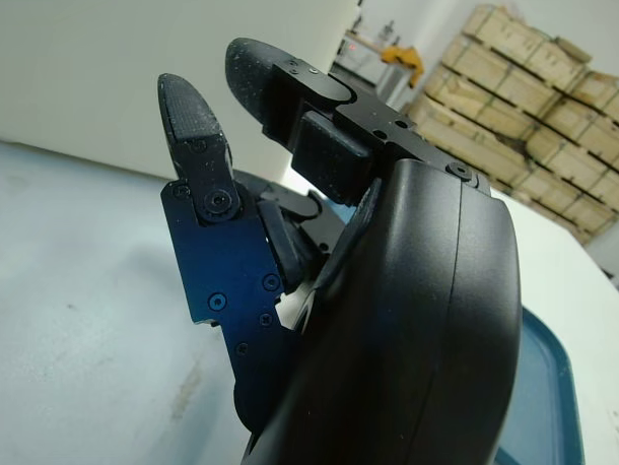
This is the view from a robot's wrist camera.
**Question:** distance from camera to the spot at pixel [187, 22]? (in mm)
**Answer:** 151 mm

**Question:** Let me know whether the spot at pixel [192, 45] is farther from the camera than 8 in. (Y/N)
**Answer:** N

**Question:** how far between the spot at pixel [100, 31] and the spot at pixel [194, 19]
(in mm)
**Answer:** 45 mm

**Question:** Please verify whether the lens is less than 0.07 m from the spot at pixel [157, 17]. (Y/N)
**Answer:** N

